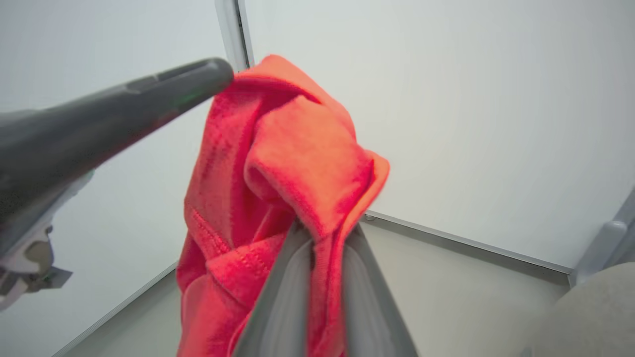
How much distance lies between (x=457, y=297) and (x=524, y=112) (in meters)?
0.487

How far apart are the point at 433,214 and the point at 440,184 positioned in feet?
0.346

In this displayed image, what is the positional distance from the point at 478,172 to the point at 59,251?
0.910 metres

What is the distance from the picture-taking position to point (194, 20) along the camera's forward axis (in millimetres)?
598

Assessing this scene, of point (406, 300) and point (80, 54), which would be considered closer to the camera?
point (80, 54)

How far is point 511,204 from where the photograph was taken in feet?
1.943

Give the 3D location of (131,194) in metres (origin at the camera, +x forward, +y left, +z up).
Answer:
(0.537, 0.413, 0.002)

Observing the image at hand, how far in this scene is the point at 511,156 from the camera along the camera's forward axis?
547 millimetres

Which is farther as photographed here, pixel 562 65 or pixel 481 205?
pixel 481 205

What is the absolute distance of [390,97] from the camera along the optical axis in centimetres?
63.5

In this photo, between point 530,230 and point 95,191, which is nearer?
point 95,191

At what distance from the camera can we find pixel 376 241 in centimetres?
89.2

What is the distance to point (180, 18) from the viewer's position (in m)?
0.570

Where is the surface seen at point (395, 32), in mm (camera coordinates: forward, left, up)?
(556, -180, 373)

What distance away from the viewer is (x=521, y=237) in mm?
614

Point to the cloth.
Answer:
(278, 164)

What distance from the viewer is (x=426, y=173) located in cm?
68.0

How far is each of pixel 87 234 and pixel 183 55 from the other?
45.8cm
